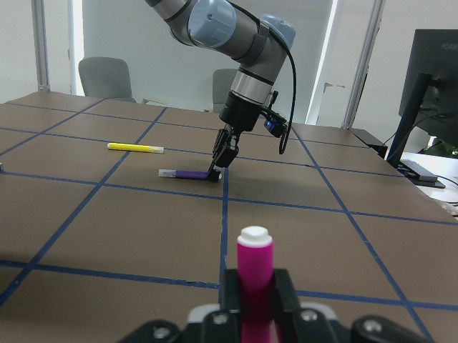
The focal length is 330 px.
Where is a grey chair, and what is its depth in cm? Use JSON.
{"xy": [103, 78], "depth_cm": 194.3}
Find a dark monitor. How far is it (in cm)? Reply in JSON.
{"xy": [436, 71], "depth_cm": 104.2}
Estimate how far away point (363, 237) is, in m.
0.570
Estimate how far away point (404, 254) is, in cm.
53.8
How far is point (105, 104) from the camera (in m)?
1.198
